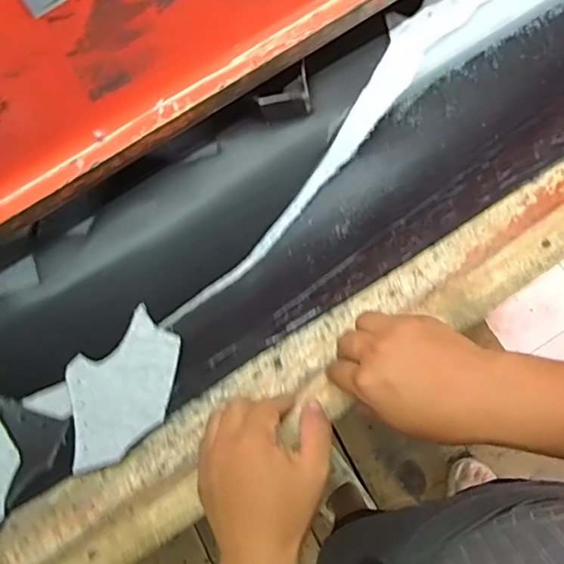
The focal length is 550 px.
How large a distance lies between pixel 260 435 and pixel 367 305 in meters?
0.169

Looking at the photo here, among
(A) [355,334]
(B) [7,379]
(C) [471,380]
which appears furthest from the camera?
(B) [7,379]

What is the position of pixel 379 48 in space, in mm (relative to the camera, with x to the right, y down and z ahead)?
(96, -229, 539)

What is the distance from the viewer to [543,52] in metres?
0.561

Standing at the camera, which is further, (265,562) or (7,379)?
(7,379)

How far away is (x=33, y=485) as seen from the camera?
1.527 ft

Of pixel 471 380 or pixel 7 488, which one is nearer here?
pixel 471 380

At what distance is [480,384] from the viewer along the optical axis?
0.339 metres

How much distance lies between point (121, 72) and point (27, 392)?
29.0cm

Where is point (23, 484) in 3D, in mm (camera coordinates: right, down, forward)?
(-218, 171, 464)

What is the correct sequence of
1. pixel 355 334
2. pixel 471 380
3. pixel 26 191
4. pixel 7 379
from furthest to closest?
1. pixel 7 379
2. pixel 26 191
3. pixel 355 334
4. pixel 471 380

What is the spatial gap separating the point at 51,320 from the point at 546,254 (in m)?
0.432

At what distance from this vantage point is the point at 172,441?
18.58 inches

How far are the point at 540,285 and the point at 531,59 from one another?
3.465 feet

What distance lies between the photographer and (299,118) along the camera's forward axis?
1.694ft

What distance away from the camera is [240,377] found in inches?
18.98

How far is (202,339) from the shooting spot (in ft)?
1.628

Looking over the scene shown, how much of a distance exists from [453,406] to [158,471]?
259 mm

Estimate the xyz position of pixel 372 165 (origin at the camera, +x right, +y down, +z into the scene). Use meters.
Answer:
(0.088, -0.114, 0.535)

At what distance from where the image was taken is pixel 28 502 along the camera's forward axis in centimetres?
46.4

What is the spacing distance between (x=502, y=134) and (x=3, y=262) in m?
0.483

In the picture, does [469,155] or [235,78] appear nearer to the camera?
[235,78]

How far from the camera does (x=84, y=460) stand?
1.519ft
